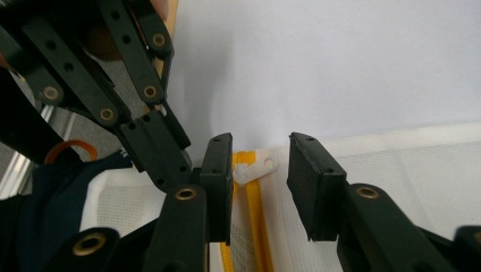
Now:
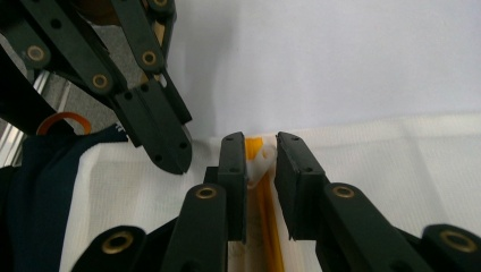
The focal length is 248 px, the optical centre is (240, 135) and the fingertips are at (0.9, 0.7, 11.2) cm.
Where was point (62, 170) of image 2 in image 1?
[71, 196]
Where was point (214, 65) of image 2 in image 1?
[211, 92]
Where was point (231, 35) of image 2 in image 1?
[226, 65]
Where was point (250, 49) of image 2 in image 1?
[243, 76]
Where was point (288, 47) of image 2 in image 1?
[279, 72]
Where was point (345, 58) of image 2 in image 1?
[334, 80]
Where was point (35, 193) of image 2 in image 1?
[44, 220]
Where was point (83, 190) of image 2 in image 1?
[91, 215]
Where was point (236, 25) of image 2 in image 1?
[230, 55]
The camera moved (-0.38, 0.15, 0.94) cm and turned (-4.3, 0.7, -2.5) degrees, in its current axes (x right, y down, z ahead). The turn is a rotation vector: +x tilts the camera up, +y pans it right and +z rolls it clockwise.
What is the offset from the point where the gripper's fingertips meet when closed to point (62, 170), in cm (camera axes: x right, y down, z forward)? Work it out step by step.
Match in image 1: (71, 196)
Lens distortion: small
Corrected for the turn = (71, 196) rotated by (4.3, -0.7, 2.5) degrees = (67, 170)
Disparity in x = 67 - 62 = 5 px, too small to triangulate
Depth by eye: about 19.1 cm
Right of the camera = (x - centre x) * depth / focal length = (62 - 240) * 19.1 / 248 = -13.7 cm
Down from the camera = (y - centre y) * depth / focal length = (170 - 135) * 19.1 / 248 = 2.7 cm
From the fingertips = (right, down, depth) - fingertips = (-13.7, 2.7, 19.1) - (0.9, 0.7, 11.2) = (-14.6, 2.0, 7.9) cm
Is that point where the fingertips would close? no
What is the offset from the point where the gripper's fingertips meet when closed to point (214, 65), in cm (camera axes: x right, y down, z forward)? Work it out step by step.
Match in image 1: (211, 92)
Lens distortion: small
Corrected for the turn = (211, 92) rotated by (4.3, -0.7, 2.5) degrees = (210, 71)
Disparity in y = 71 - 65 = 6 px, too small to triangulate
Depth by eye: about 14.7 cm
Right of the camera = (x - centre x) * depth / focal length = (214 - 240) * 14.7 / 248 = -1.5 cm
Down from the camera = (y - centre y) * depth / focal length = (65 - 135) * 14.7 / 248 = -4.1 cm
From the fingertips = (right, down, depth) - fingertips = (-1.5, -4.1, 14.7) - (0.9, 0.7, 11.2) = (-2.4, -4.8, 3.5) cm
Is that point where the fingertips would close? no
